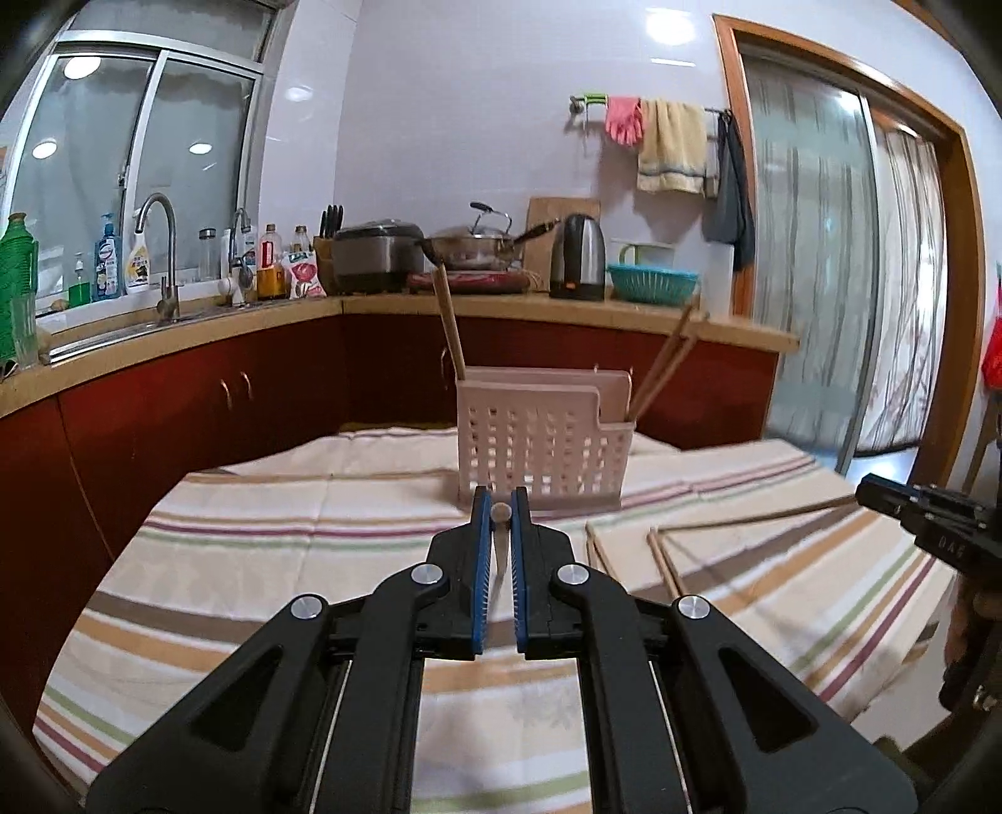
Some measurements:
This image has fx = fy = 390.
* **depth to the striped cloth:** 328 millimeters.
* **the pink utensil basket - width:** 179 millimeters.
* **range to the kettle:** 906 millimeters.
